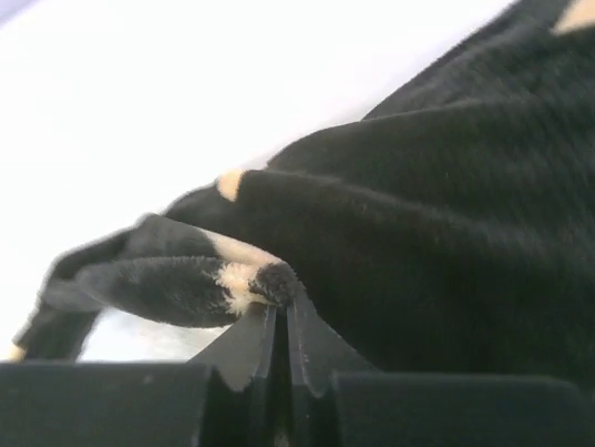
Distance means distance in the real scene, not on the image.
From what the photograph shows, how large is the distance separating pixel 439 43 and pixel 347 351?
0.343m

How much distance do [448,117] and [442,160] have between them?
0.028m

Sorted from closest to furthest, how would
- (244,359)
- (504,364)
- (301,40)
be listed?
(244,359)
(504,364)
(301,40)

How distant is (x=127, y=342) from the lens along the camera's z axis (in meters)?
0.465

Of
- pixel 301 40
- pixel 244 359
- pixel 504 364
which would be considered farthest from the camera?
pixel 301 40

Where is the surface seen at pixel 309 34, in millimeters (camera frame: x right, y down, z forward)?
(11, -180, 423)

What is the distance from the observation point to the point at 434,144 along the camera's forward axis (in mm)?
256

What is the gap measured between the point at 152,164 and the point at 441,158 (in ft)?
1.131

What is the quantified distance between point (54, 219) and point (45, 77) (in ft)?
0.702

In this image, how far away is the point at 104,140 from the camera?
53.4 centimetres

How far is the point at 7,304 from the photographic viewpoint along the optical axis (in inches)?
22.76

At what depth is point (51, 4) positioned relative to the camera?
63.2cm

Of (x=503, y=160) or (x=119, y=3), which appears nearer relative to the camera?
(x=503, y=160)

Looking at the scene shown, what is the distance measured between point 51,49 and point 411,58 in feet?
1.706

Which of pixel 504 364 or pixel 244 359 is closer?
pixel 244 359

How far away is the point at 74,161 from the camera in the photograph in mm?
553

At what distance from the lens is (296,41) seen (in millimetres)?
429

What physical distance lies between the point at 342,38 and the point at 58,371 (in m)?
0.419

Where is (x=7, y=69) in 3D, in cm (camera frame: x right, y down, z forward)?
(-44.8, -23.7, 66.0)

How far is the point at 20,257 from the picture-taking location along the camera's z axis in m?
0.578

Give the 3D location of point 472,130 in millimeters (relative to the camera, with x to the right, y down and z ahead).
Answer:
(100, -53, 252)

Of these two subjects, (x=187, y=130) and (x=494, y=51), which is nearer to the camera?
(x=494, y=51)

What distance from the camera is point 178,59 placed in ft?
1.633
